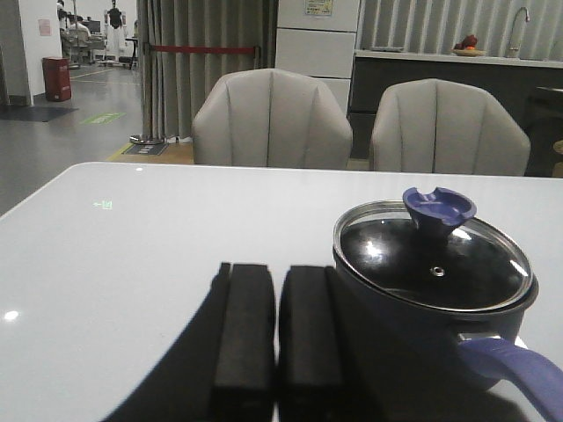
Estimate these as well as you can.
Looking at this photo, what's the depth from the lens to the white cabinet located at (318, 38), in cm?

298.1 centimeters

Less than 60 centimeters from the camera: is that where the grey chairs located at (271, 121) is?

No

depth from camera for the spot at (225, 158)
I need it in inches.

51.5 inches

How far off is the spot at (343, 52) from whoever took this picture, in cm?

300.3 centimeters

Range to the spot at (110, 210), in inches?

25.6 inches

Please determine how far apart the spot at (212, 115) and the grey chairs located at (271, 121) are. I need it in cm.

20.1 centimeters

